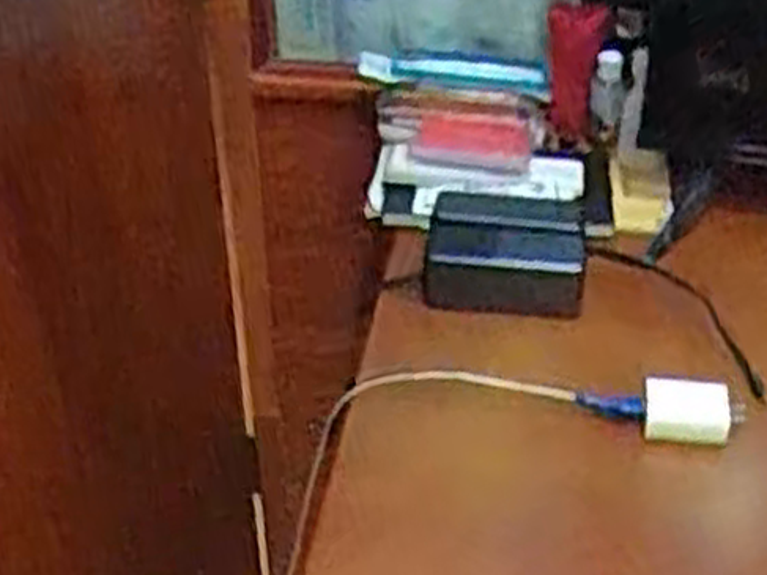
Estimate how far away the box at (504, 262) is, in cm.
103.7
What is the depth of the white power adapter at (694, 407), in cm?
88.1
